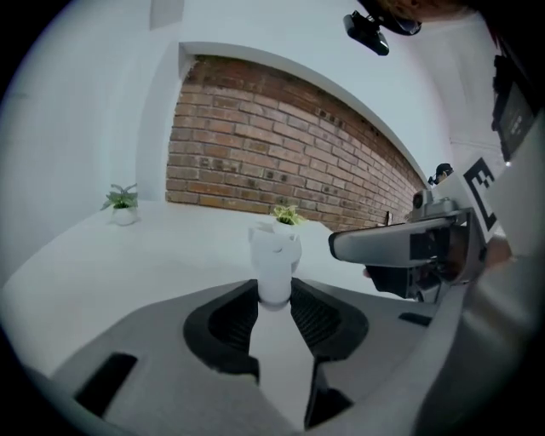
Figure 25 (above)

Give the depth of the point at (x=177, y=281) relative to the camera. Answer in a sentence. It's roughly 5.7 inches from the lens.
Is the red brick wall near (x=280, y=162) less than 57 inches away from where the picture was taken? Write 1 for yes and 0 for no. 1
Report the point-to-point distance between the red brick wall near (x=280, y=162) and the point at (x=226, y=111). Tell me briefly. Around 13.9 inches.
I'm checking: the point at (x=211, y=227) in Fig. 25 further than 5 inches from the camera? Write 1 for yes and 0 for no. 1
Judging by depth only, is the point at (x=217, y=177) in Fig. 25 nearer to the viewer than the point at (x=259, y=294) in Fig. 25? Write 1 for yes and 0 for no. 0
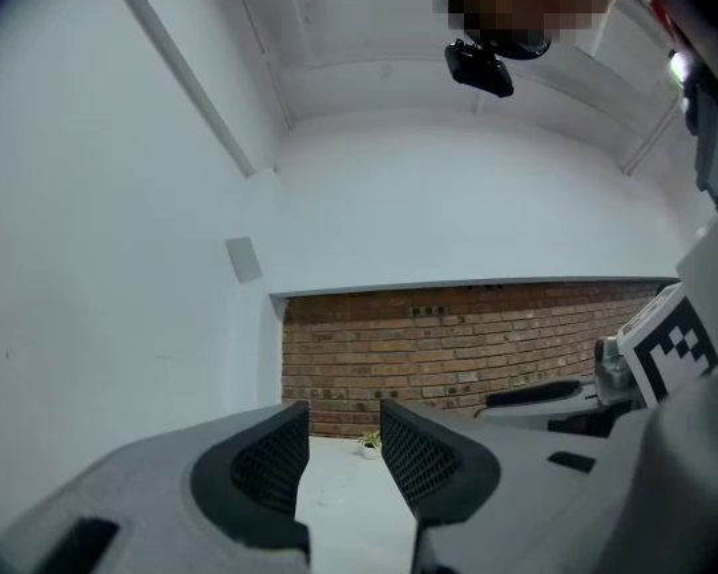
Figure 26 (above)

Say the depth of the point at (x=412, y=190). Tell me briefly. Depth: 43.8 inches.
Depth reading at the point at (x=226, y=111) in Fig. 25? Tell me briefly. Roughly 18.3 inches from the viewpoint.
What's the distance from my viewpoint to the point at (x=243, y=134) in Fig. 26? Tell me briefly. Somewhere near 35.5 inches.
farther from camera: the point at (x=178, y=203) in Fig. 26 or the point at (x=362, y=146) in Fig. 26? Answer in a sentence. That's the point at (x=362, y=146) in Fig. 26.
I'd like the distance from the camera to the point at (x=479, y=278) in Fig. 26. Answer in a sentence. It's roughly 35.5 inches from the lens.
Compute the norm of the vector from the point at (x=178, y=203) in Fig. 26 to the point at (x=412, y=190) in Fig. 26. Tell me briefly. About 45.4 inches.
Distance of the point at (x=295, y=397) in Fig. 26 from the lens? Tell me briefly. Depth: 35.8 inches.
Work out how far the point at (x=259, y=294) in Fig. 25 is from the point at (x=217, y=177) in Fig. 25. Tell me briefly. 23.2 inches or so.
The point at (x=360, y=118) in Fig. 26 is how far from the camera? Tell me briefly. Approximately 58.1 inches.
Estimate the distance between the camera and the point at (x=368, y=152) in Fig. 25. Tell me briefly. About 28.8 inches.
